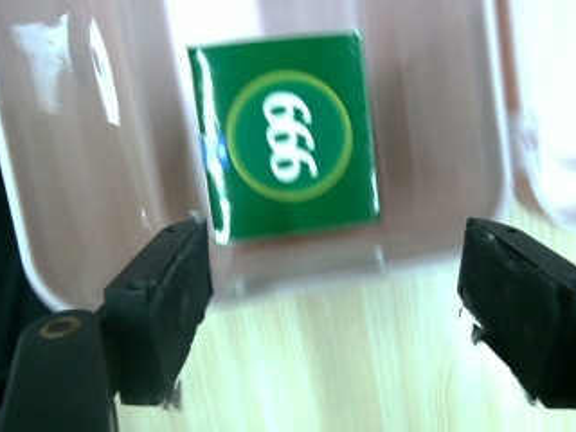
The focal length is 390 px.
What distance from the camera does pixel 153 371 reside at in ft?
0.234

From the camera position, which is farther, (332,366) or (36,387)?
(332,366)

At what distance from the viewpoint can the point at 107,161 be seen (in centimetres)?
23.6

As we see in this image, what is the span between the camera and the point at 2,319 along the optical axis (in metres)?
0.309

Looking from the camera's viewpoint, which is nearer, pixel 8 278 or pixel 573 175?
pixel 573 175

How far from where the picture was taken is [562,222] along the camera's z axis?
265 mm

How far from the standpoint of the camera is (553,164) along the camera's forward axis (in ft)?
0.856

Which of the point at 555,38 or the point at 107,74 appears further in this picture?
the point at 555,38

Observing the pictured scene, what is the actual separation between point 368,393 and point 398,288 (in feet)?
0.252

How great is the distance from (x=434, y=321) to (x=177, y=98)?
22.4cm

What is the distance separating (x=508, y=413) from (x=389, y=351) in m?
0.103

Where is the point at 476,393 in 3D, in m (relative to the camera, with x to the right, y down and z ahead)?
(0.135, 0.127, 0.274)

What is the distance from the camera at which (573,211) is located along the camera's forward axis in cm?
26.5

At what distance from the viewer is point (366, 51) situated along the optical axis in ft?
0.801

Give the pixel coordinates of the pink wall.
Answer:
[81, 180]

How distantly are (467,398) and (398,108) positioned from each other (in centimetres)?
20.9

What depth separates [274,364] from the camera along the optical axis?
0.264 m

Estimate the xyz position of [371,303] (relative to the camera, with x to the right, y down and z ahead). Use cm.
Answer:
(5.7, 5.9, 26.4)
